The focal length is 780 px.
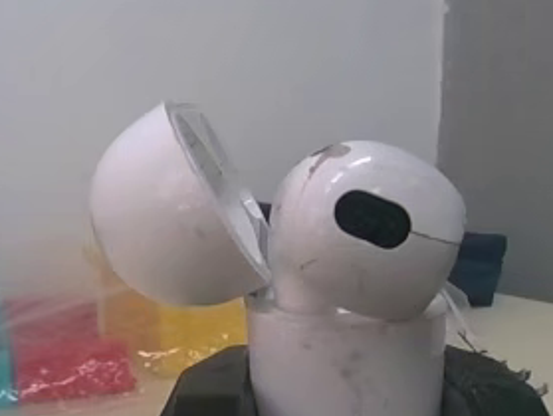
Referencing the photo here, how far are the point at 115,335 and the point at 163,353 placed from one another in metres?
0.04

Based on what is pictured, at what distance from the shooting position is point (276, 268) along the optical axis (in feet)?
0.24

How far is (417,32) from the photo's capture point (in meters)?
0.97

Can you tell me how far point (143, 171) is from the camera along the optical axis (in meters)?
0.07

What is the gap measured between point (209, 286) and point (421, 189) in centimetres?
2.2

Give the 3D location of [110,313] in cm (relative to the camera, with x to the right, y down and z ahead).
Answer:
(-11.5, 7.4, 52.7)

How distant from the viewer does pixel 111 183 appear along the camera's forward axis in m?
0.07

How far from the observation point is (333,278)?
71mm

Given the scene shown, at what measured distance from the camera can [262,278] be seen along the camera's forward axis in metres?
0.07

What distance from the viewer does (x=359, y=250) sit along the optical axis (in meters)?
0.07

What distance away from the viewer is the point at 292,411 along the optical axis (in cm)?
7.6

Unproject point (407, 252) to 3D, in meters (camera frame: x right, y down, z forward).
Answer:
(0.012, 0.004, 0.071)

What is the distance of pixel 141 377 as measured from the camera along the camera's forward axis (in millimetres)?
460

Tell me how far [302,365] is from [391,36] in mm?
907

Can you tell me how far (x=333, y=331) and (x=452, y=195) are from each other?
0.69 inches

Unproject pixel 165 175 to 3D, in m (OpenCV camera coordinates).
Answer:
(-0.010, -0.003, 0.074)
